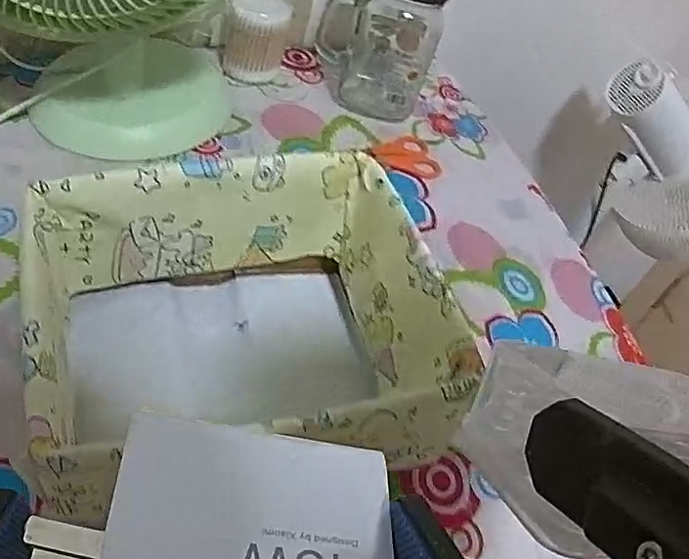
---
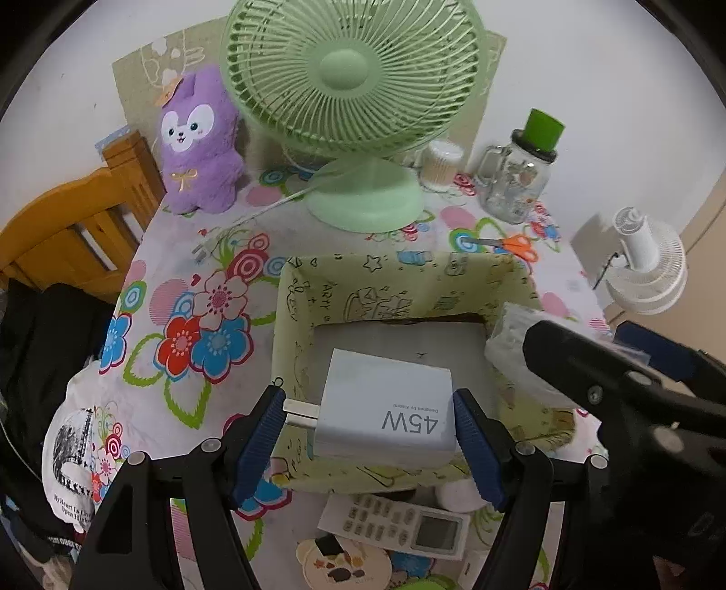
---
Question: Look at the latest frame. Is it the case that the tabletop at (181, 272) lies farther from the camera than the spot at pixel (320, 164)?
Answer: No.

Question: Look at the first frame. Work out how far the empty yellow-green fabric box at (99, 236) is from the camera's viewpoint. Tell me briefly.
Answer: I'd say 301 millimeters.

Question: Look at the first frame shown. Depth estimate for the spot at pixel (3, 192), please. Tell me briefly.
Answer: Roughly 381 millimeters from the viewpoint.

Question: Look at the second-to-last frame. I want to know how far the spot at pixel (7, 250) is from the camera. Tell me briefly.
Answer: It's roughly 350 millimeters from the lens.

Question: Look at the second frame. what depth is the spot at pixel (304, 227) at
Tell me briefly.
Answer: Approximately 339 millimeters.

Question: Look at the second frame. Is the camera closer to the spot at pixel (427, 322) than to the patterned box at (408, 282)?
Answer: No.

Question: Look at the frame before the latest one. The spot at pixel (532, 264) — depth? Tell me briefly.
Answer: The spot at pixel (532, 264) sits about 482 millimeters away.

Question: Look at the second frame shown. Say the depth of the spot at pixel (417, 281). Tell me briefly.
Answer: I'd say 214 millimeters.

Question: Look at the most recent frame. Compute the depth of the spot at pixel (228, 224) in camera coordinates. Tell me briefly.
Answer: 337 millimeters.

